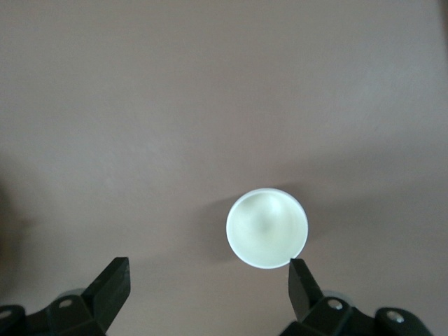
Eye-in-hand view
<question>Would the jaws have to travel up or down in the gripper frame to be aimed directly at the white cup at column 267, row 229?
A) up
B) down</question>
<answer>B)</answer>
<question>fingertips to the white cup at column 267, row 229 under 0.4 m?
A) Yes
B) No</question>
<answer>A)</answer>
